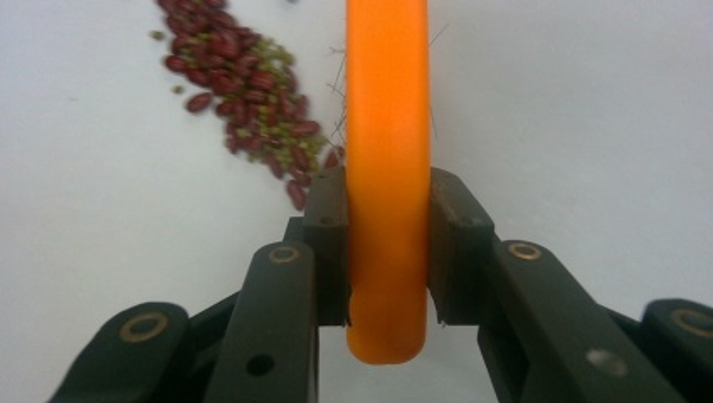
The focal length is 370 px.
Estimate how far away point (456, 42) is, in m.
0.175
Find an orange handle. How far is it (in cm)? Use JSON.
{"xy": [387, 22], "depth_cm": 8.1}
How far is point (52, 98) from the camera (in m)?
0.214
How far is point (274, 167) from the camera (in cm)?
18.7
